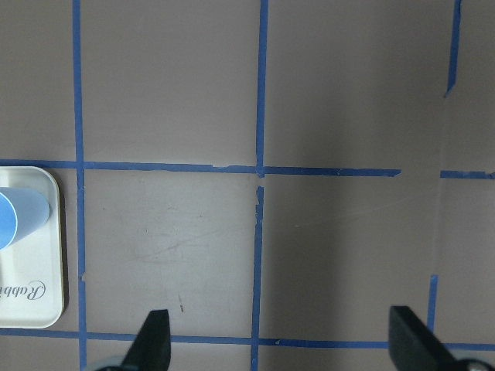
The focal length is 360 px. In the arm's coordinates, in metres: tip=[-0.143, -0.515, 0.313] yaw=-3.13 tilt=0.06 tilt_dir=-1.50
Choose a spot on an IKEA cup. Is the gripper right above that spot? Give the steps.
IKEA cup: pixel (25, 209)
Where the gripper would land: (262, 216)
Offset right in the picture ≈ -0.279 m
Offset up in the picture ≈ 0.023 m
Picture right, in the arm's axes = (cos(yaw), sin(yaw)) = (cos(-3.13), sin(-3.13)) = (-1.000, -0.012)
Picture up, in the arm's axes = (-sin(yaw), cos(yaw)) = (0.012, -1.000)
Move = offset right * picture right + offset up * picture up = -0.279 * (-1.000, -0.012) + 0.023 * (0.012, -1.000) = (0.279, -0.020) m
Target = tip + move = (-0.143, -0.515) + (0.279, -0.020) = (0.136, -0.535) m
Distance to move = sqrt(0.279^2 + (-0.020)^2) = 0.280 m
Lined up (within 0.02 m)? 0.280 >= 0.02, so no
